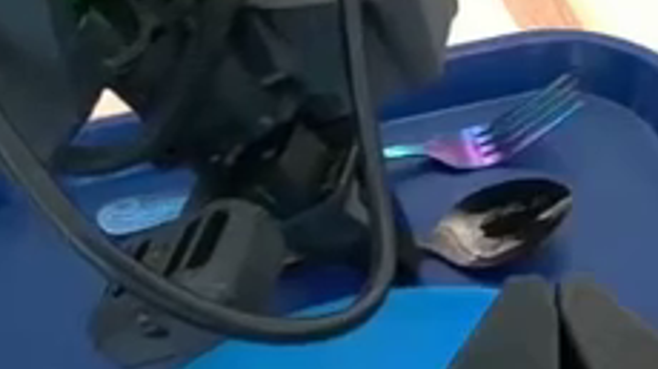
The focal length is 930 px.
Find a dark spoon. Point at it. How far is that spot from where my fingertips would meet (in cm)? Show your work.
Where the fingertips would meet: at (535, 320), depth ≈ 10.9 cm
Dark spoon: at (496, 227), depth ≈ 36.8 cm
Ahead = object depth - fingertip depth = 36.8 - 10.9 = 25.9 cm
Right of the fingertips ≈ 0.9 cm
Down from the fingertips ≈ 0.7 cm
Total distance = √(ahead² + right² + down²) = √(25.9² + 0.9² + 0.7²) = 25.9 cm
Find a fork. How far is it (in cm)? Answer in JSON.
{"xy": [476, 147], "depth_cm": 40.6}
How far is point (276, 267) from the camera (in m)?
0.242
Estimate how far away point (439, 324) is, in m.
0.313
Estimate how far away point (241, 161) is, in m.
0.273
